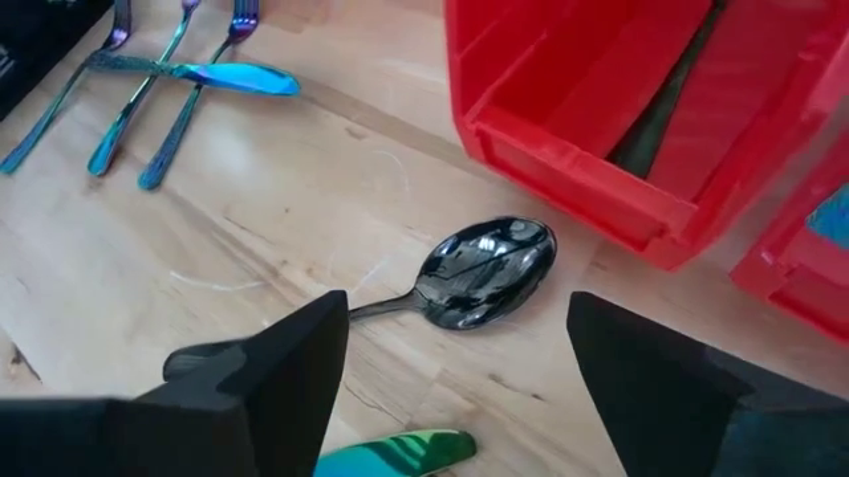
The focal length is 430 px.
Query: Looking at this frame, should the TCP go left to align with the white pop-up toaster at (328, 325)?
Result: Not visible.
